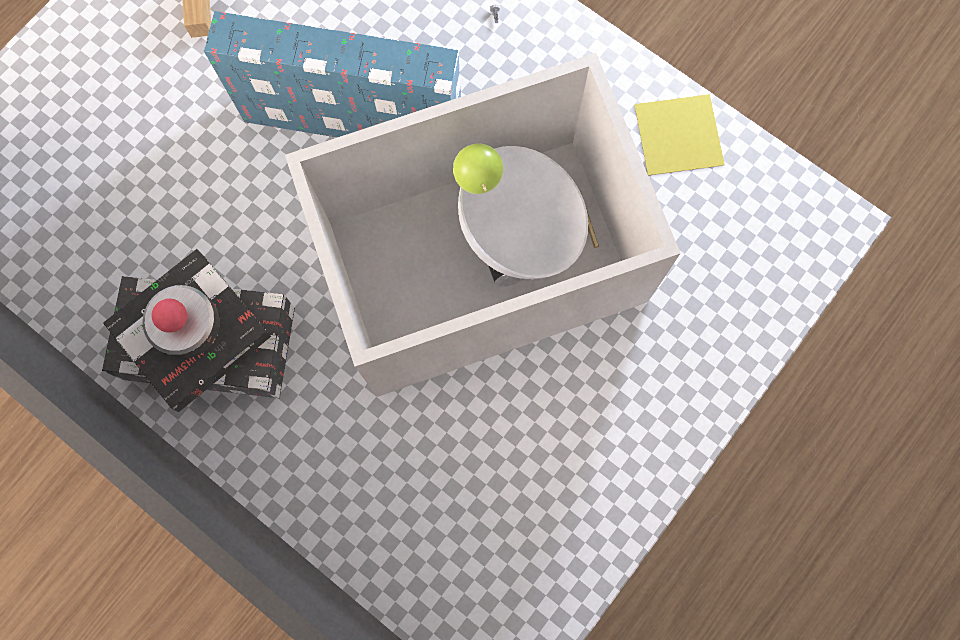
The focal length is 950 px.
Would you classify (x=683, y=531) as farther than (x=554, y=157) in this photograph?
Yes

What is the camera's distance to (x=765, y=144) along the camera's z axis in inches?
51.96

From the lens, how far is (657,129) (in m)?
1.324

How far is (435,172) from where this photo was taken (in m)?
1.251

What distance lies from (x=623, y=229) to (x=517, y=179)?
0.499 feet

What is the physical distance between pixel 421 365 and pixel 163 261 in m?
0.406

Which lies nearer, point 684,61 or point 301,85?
point 301,85

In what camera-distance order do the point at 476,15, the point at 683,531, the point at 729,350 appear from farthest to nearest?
the point at 683,531 > the point at 476,15 > the point at 729,350

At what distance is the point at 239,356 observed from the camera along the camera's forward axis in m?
1.164

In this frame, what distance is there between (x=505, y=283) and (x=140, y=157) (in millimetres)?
540

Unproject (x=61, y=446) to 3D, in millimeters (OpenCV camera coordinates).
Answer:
(-816, 247, 1856)

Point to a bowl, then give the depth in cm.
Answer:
[526, 217], 124.7 cm

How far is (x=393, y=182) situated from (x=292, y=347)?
255 millimetres

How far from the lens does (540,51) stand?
4.444 ft

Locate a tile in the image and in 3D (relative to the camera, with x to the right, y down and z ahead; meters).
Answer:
[679,134], at (0.277, -0.257, 1.322)

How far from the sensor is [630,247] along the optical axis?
1.206 m

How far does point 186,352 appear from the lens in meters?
1.124

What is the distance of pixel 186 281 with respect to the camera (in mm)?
1176

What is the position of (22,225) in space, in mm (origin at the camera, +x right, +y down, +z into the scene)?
(-625, -129, 1301)
